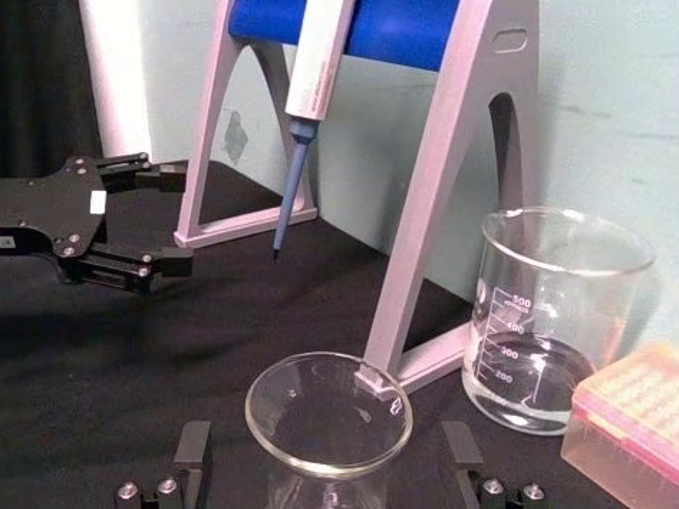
[request] please estimate depth for pixel column 559, row 445
[reply] About 34.9 centimeters.
[request] Is pixel column 527, row 297 less than 70 centimeters from the camera? Reply YES or NO.
[reply] YES.
[request] Distance of pixel column 145, row 66 from the lens?
[reply] About 98.8 centimeters.
[request] Please tell me the depth of pixel column 101, row 287 as seen from the camera.
[reply] About 48.5 centimeters.
[request] What's the distance to pixel column 343, row 65 from the camera position?
[reply] About 56.8 centimeters.
[request] What's the spatial distance between pixel column 527, row 297 and pixel column 101, row 287?
[reply] About 35.4 centimeters.
